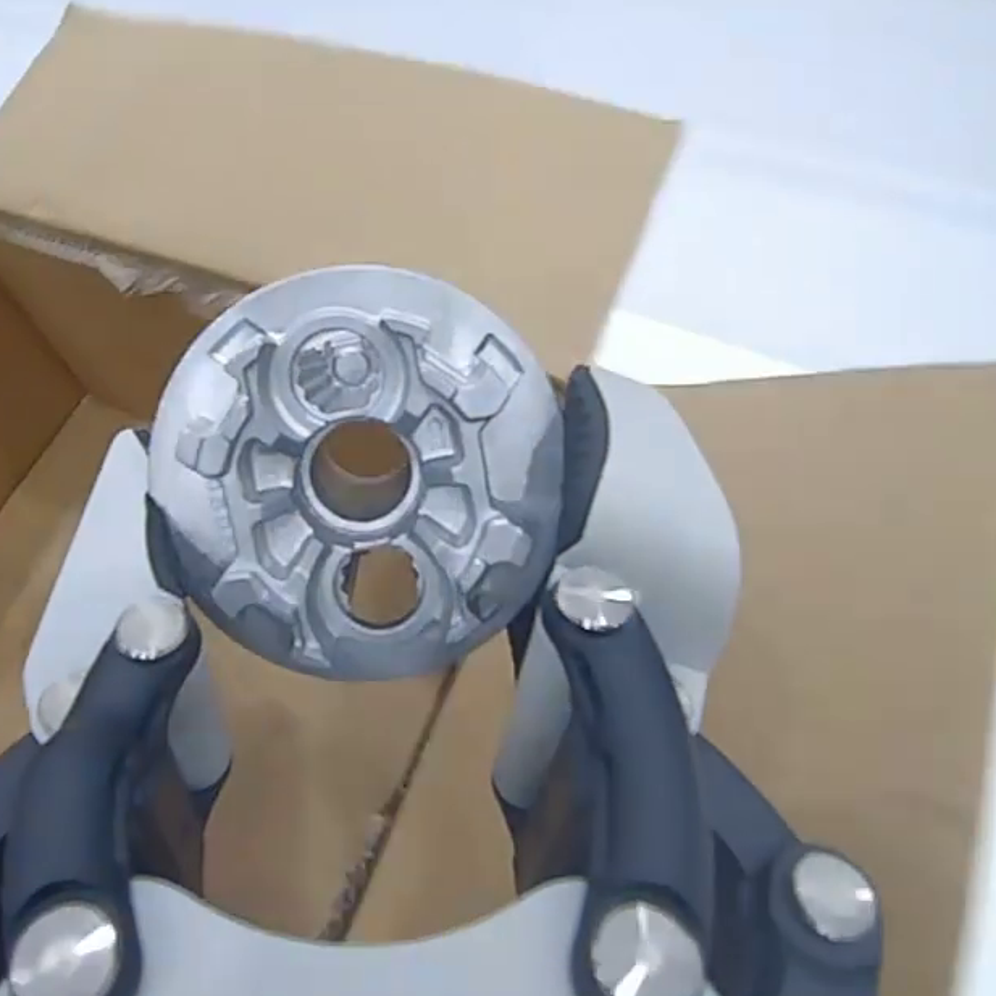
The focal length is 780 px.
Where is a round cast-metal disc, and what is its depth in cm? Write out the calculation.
Pixel: (284, 452)
Edge pixels: (355, 267), (355, 680)
Span in the image = 680 − 267 = 413 px
Real span ≈ 5.5 cm
Depth = focal length × real span ÷ span in the image = 780 × 5.5 ÷ 413 = 10.4 cm
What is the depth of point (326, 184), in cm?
30.2
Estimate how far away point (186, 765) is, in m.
0.08
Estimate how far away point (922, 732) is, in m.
0.14
